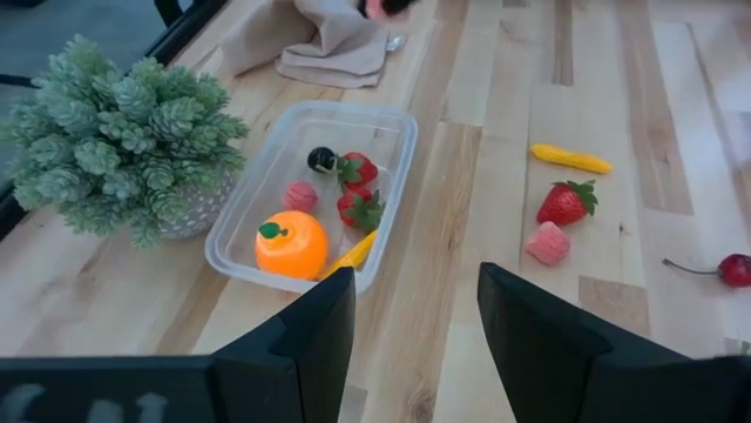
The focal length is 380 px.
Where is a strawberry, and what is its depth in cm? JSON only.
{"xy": [569, 203], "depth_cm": 29.0}
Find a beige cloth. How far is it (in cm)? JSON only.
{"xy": [313, 33], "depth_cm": 46.4}
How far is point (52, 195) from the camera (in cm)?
21.9
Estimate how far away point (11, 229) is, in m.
0.35
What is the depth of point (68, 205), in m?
0.25
